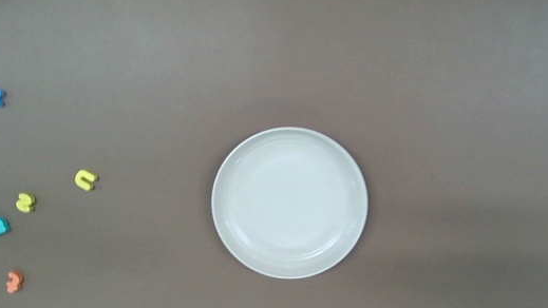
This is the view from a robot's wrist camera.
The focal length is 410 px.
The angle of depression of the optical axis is 82 degrees.
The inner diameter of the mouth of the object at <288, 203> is 18.8 centimetres.
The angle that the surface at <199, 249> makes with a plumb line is 90 degrees.
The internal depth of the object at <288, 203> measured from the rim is 1.7 centimetres.
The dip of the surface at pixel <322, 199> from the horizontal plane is 2 degrees.
